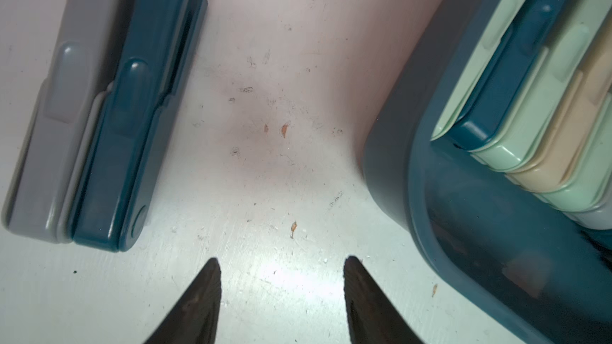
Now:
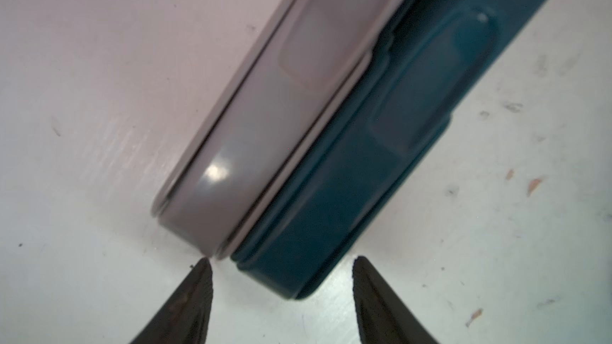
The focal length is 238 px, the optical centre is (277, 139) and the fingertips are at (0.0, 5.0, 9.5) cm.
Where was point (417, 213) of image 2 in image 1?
[219, 173]
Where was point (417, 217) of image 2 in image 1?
[220, 176]
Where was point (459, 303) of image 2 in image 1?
[278, 223]
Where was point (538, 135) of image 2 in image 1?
[271, 100]
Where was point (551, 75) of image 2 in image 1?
[260, 65]
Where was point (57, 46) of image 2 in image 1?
out of view
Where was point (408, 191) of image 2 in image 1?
[206, 161]
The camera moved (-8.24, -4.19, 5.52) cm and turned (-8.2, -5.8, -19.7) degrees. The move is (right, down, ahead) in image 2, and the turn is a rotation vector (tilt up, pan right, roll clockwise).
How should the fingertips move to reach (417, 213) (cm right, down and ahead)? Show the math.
Match in image 1: (219, 173)
Lens distortion: small
Without the rotation = (219, 173) rotated by (8.2, 5.8, 19.7) degrees = (242, 122)
Shift in x = 242 - 417 = -175 px
Pixels from centre = 242 - 277 = -35 px
Depth = (focal length × move right - pixels from centre × move ahead) / shift = (238 × (-8.24) - (-35) × 5.52) / (-175) = (-1961.12 - (-193.2)) / (-175) = -1767.92 / (-175) = 10.1 cm
Right of the camera = (x - centre x) × depth / focal length = (417 - 277) × 10.1 / 238 = 5.9 cm
Down from the camera = (y - centre y) × depth / focal length = (213 - 139) × 10.1 / 238 = 3.1 cm
From the fingertips = (right, down, depth) - fingertips = (5.9, 3.1, 10.1) - (0.0, 5.0, 9.5) = (5.9, -1.9, 0.6) cm
Between the fingers? no
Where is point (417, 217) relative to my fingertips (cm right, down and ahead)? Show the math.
Match in image 1: (220, 176)
Lens distortion: small
Without the rotation = (220, 176) rotated by (8.2, 5.8, 19.7) degrees = (242, 125)
Shift in x = 242 - 417 = -175 px
Pixels from centre = 242 - 277 = -35 px
Depth = (focal length × move right - pixels from centre × move ahead) / shift = (238 × (-8.24) - (-35) × 5.52) / (-175) = (-1961.12 - (-193.2)) / (-175) = -1767.92 / (-175) = 10.1 cm
Right of the camera ≈ 5.9 cm
Down from the camera ≈ 3.1 cm
From the fingertips = (right, down, depth) - fingertips = (5.9, 3.1, 10.1) - (0.0, 5.0, 9.5) = (5.9, -1.9, 0.6) cm
Between the fingers? no
